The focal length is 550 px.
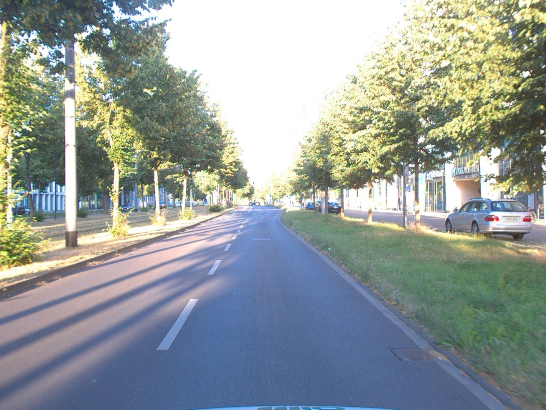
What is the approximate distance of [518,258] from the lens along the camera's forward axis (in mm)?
13344

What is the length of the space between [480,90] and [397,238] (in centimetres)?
946

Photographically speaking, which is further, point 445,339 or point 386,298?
point 386,298

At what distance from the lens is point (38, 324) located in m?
7.14

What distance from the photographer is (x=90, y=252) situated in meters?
16.1

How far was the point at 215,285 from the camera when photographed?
10.7 metres

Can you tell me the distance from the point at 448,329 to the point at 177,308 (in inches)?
160

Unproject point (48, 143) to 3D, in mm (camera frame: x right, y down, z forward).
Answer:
(-17551, -4598, 43108)

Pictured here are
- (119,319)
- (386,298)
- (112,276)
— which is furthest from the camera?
(112,276)

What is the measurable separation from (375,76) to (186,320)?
51.8 feet

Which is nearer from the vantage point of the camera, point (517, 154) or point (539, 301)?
point (539, 301)

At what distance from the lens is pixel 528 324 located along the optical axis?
251 inches

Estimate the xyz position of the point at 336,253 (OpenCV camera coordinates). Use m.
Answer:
(1.86, 1.33, 16.07)

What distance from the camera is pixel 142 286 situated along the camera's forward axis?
10624 mm

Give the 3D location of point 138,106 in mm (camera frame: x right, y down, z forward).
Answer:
(-5190, -3629, 21175)

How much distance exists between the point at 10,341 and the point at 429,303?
5.62m

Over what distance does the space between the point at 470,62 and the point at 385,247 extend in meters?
7.20

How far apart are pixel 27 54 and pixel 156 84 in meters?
9.64

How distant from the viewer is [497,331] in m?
6.01

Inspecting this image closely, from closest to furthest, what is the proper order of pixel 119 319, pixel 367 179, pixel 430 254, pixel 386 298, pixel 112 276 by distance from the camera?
pixel 119 319
pixel 386 298
pixel 112 276
pixel 430 254
pixel 367 179

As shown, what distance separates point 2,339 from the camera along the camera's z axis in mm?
6387

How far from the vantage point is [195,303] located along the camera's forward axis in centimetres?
873

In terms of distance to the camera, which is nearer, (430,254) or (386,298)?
(386,298)
